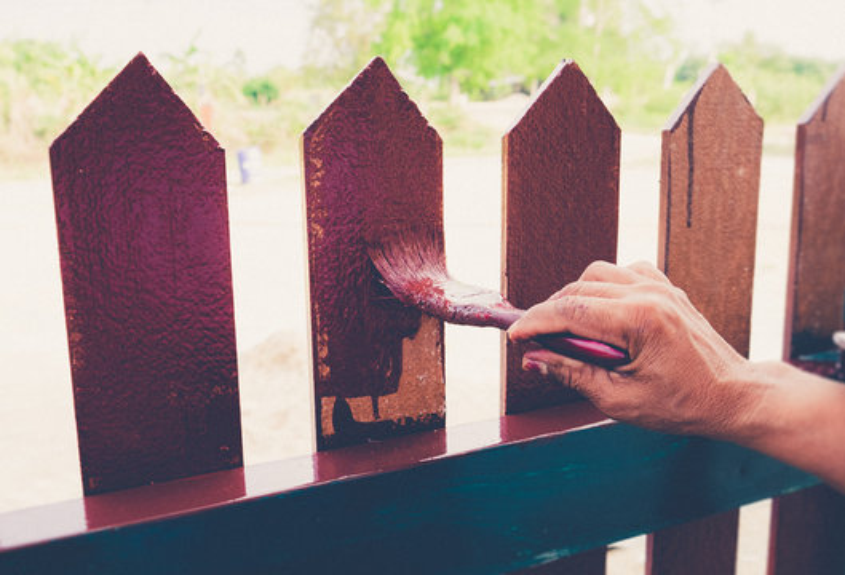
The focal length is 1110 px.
What's the distance to the paintbrush from the camera position (cm)?
Answer: 68.3
